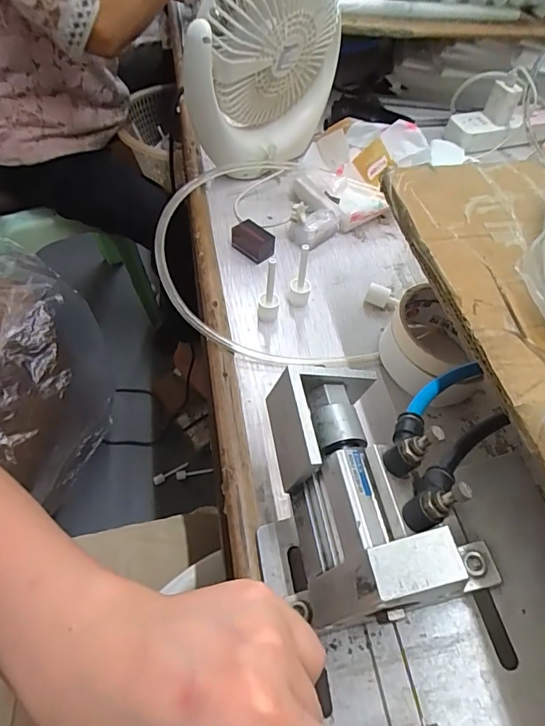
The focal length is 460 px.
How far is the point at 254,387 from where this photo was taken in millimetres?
362

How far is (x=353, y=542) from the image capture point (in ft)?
0.68

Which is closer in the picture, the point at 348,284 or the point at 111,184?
the point at 348,284

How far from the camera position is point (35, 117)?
0.76 metres

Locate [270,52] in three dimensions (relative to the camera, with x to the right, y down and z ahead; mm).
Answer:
(-1, -306, 427)

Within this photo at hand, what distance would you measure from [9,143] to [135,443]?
66.8 centimetres

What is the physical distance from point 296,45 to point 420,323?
313mm

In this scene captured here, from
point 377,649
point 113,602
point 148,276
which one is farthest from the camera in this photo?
point 148,276

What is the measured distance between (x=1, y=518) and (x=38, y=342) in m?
0.50

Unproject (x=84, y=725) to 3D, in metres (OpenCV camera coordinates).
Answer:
(-0.062, 0.120, 0.164)

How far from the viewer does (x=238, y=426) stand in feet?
1.10

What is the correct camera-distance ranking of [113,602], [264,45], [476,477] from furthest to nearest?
1. [264,45]
2. [476,477]
3. [113,602]

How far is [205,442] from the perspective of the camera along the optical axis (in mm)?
1070

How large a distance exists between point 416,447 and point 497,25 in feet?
2.17

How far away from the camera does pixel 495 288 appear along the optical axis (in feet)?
0.80

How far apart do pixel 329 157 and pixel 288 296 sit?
19.7cm

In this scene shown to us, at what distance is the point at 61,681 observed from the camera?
0.17 meters

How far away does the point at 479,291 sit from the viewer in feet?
0.80

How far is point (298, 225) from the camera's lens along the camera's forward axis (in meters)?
0.45

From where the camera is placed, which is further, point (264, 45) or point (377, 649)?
point (264, 45)

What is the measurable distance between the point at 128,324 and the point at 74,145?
55.3 centimetres

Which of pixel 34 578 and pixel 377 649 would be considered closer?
pixel 34 578

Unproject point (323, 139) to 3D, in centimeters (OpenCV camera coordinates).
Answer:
(5.8, -25.4, 49.8)
